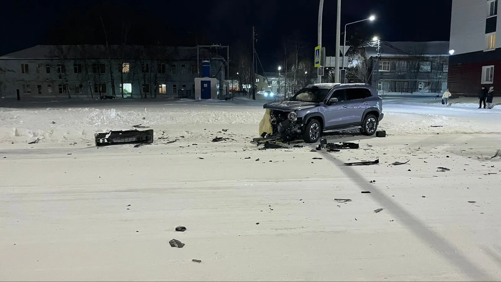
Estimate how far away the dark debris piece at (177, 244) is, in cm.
433.6
